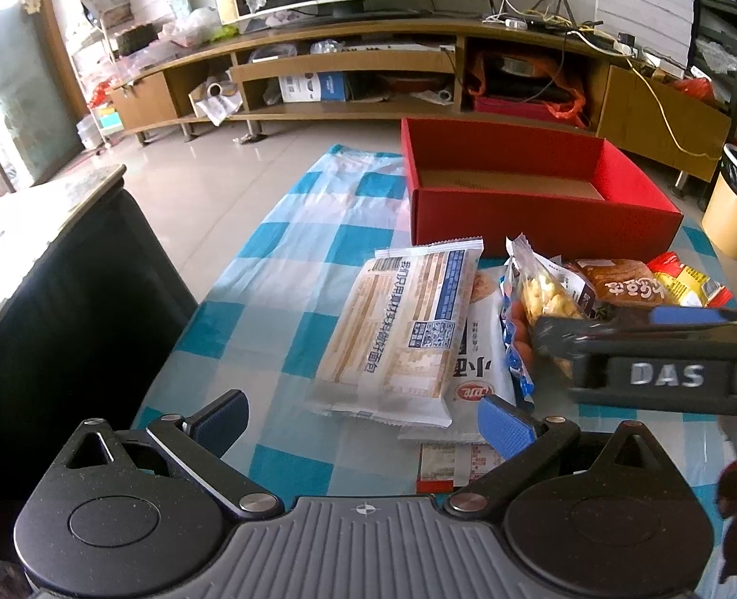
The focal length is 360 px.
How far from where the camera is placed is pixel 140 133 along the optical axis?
1.335 metres

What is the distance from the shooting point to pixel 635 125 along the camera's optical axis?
0.675m

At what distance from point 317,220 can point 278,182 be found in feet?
2.163

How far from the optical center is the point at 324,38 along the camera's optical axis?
83.8cm

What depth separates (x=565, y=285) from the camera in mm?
223

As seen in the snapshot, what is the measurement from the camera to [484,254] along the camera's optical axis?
306mm

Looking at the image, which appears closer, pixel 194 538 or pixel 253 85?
pixel 194 538

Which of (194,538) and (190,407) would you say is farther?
(190,407)

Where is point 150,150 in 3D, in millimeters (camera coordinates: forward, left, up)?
(1335, 1010, 704)

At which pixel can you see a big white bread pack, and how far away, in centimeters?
(405, 331), 23.0 centimeters

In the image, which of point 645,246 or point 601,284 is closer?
point 601,284

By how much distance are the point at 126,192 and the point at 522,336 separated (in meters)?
0.331

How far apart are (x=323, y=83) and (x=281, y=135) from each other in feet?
0.856

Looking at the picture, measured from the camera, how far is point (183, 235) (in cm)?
84.6

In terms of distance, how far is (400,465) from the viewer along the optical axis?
0.207 metres

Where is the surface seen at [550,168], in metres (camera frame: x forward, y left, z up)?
(0.407, -0.239, 0.175)

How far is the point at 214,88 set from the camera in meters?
1.067

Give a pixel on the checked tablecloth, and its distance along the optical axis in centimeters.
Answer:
(289, 336), 27.4 centimeters

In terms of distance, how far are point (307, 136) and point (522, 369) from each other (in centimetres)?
114.0
